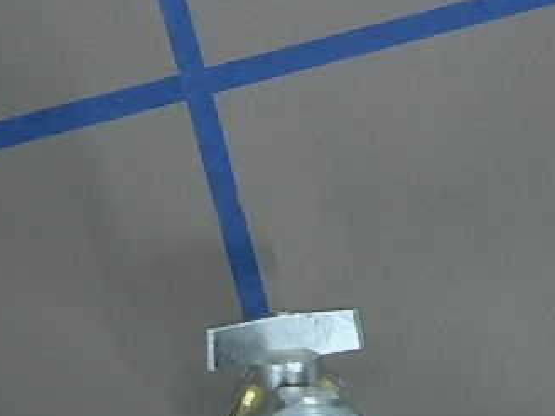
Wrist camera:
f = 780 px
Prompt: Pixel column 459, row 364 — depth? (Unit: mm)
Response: 303 millimeters.

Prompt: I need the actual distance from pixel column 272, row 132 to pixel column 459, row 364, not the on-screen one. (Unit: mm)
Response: 114 millimeters.

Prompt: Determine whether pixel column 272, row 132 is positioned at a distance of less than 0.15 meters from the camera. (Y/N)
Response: N.

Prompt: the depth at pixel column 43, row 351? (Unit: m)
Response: 0.287 meters.

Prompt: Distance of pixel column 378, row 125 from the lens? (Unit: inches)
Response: 11.6 inches.

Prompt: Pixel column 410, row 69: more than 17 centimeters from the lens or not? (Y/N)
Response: Y.

